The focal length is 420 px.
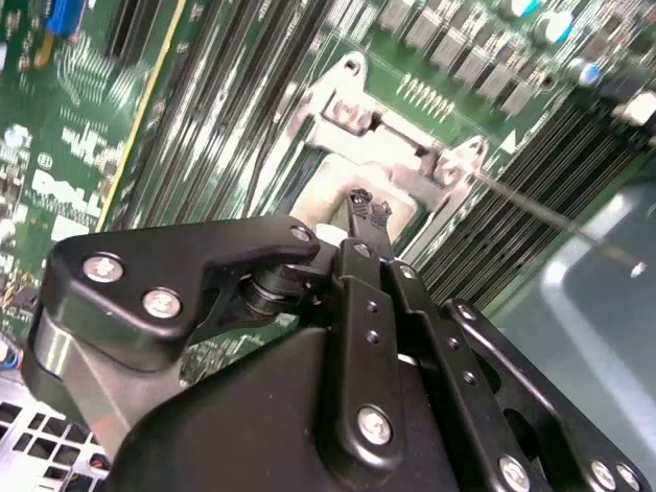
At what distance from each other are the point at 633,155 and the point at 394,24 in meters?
0.11

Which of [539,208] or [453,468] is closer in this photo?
[453,468]

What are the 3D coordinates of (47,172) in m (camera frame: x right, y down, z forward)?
(-0.108, -0.028, 0.158)

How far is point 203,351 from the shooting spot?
20.9 centimetres

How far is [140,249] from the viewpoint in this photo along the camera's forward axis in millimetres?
80

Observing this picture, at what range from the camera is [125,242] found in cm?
7.9

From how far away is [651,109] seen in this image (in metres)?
0.13

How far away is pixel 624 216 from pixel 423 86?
100mm

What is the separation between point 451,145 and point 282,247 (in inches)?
3.30

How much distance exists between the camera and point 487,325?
0.12 m

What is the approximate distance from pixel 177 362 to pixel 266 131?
0.10 meters

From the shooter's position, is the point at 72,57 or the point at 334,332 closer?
the point at 334,332

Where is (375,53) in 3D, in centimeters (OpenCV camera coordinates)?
(1.6, -6.5, 13.8)

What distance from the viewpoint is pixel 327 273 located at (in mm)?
118

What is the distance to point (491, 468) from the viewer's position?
2.58 inches

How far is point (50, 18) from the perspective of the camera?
12.1cm

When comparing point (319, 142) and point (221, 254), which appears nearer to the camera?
point (221, 254)
